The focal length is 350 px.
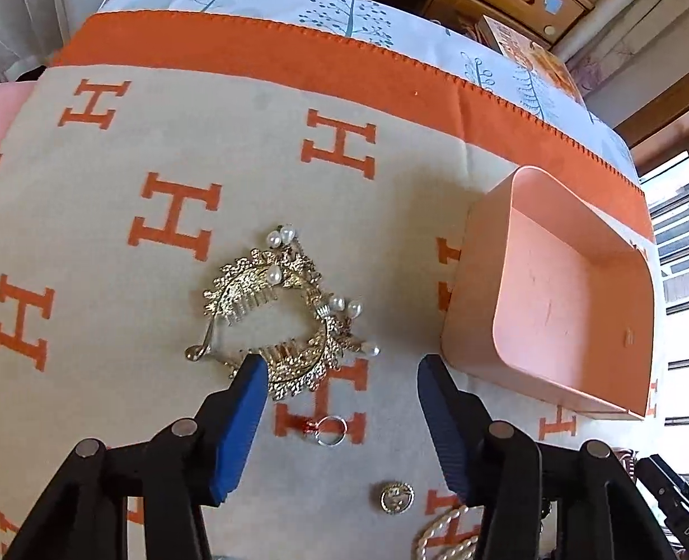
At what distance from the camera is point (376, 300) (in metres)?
0.182

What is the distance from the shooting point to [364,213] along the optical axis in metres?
0.193

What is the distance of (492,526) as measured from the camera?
4.6 centimetres

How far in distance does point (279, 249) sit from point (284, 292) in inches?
0.88

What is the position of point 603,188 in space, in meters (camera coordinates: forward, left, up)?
(0.283, -0.279, 0.097)

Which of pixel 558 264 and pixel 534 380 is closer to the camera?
pixel 534 380

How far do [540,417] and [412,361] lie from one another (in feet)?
0.363

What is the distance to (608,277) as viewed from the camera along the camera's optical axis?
9.20 inches

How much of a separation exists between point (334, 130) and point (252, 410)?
0.566ft

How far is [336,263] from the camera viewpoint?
0.593 feet

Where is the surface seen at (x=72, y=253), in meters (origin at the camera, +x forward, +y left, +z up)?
(0.142, 0.146, 0.014)

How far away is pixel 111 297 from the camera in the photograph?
14.4 cm

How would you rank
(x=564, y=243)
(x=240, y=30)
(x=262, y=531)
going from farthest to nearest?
1. (x=564, y=243)
2. (x=240, y=30)
3. (x=262, y=531)

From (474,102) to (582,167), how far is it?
0.461ft

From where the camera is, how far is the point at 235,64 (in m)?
0.196

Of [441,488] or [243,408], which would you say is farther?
[441,488]

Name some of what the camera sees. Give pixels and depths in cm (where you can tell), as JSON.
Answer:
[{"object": "pearl strand", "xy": [444, 556]}, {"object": "empty pink tray", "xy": [564, 300], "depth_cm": 22.1}, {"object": "gold charm", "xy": [396, 498], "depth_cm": 15.7}, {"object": "gold pearl hair comb", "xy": [279, 310], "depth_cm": 16.7}, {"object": "small ring", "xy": [331, 424]}]

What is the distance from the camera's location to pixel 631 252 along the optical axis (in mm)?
206
